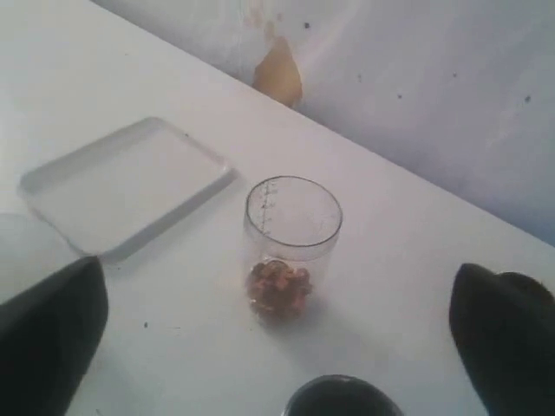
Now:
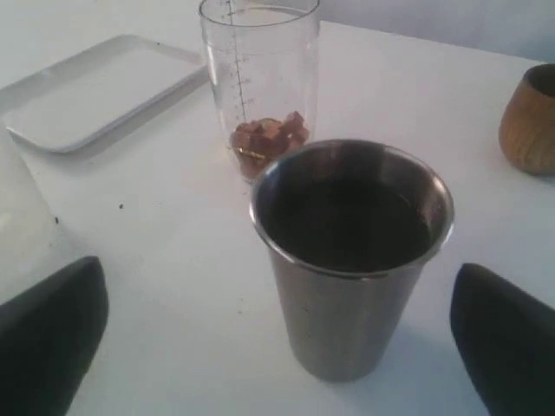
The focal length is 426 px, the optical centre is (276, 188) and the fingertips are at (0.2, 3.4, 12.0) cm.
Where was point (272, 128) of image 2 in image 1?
[283, 277]
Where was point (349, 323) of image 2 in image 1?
out of view
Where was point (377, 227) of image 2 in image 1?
out of view
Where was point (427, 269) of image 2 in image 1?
out of view
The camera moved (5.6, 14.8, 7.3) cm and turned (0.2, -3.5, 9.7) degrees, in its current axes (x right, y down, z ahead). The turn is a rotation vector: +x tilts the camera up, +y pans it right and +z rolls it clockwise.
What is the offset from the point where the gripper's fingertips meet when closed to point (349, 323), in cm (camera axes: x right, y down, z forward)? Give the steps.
Match in image 1: out of view, so can't triangulate
Estimated depth ≈ 19.4 cm
Right of the camera = (x - centre x) * depth / focal length = (349 - 276) * 19.4 / 426 = 3.3 cm
Down from the camera = (y - centre y) * depth / focal length = (323 - 188) * 19.4 / 426 = 6.1 cm
Offset = (right, down, depth) - fingertips = (3.3, 6.1, 19.4) - (0.2, 3.4, 12.0) = (3.1, 2.7, 7.4) cm
If I closed now, would that point be between the fingertips? no
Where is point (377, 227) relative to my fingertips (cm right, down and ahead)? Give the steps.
Match in image 1: out of view, so can't triangulate
Estimated depth ≈ 22.8 cm
Right of the camera = (x - centre x) * depth / focal length = (377 - 276) * 22.8 / 426 = 5.4 cm
Down from the camera = (y - centre y) * depth / focal length = (227 - 188) * 22.8 / 426 = 2.1 cm
Offset = (right, down, depth) - fingertips = (5.4, 2.1, 22.8) - (0.2, 3.4, 12.0) = (5.2, -1.3, 10.8) cm
If I closed now, would that point be between the fingertips? no
